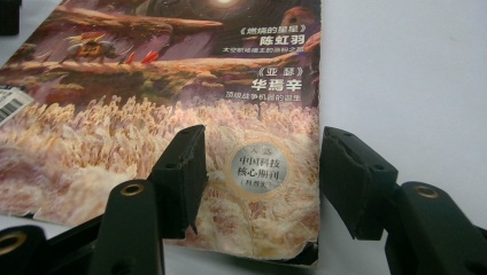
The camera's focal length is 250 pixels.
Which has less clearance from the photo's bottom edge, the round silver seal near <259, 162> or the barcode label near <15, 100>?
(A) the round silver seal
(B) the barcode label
A
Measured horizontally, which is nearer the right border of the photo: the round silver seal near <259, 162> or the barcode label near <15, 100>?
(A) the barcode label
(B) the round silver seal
B
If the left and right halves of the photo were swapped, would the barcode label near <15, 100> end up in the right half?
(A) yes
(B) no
A
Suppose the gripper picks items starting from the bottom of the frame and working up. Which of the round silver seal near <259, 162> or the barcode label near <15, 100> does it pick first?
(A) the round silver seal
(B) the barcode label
A
